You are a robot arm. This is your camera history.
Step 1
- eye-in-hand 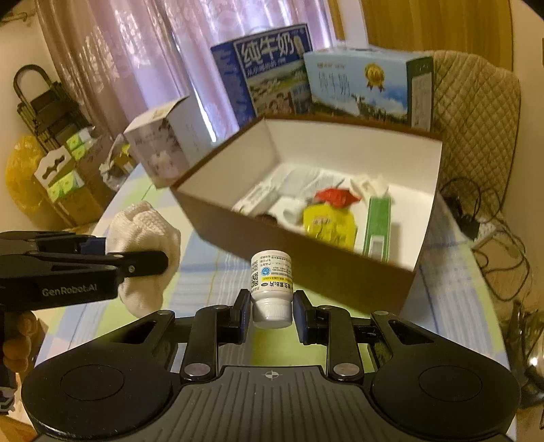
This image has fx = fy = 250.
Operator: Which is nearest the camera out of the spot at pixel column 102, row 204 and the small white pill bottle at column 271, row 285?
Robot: The small white pill bottle at column 271, row 285.
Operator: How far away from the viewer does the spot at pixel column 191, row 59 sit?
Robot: 1.166 metres.
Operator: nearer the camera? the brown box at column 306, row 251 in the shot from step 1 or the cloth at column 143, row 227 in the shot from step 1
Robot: The cloth.
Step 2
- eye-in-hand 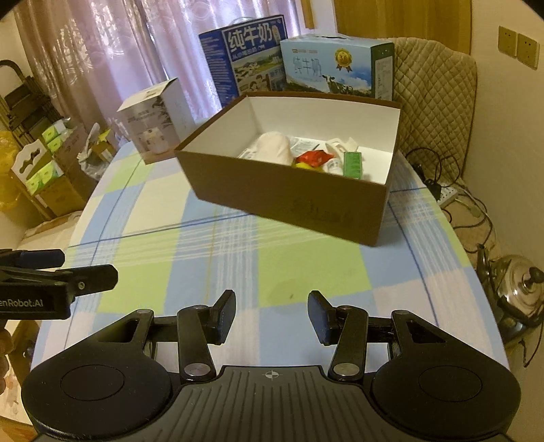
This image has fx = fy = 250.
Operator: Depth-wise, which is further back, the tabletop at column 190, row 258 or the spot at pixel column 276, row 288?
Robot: The tabletop at column 190, row 258.
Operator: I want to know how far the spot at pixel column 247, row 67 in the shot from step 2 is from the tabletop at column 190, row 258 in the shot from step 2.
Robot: 0.479 metres.
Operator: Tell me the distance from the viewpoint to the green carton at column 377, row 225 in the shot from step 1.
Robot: 0.288 metres.
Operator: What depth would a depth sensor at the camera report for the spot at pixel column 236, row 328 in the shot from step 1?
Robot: 0.095 metres.
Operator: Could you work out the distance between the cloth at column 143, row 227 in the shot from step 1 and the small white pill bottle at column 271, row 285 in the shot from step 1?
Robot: 0.110 metres.
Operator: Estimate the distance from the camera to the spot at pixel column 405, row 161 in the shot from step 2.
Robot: 0.445 metres.
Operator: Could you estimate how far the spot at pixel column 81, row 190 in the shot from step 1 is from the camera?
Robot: 1.004 metres.
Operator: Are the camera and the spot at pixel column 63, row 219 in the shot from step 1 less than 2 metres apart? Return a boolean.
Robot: True
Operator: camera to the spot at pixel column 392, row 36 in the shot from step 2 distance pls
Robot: 0.516 metres.
